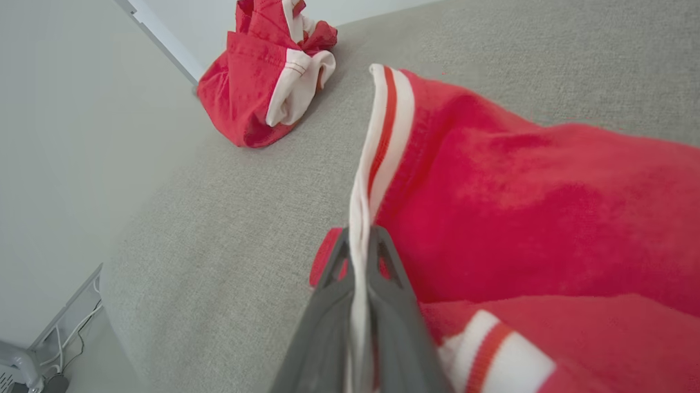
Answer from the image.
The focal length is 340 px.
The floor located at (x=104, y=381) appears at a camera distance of 81 centimetres.
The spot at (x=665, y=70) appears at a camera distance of 15 centimetres.
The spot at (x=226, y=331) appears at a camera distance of 23 centimetres.
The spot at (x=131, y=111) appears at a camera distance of 104 centimetres.
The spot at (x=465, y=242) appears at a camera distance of 12 centimetres.
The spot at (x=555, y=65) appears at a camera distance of 20 centimetres.
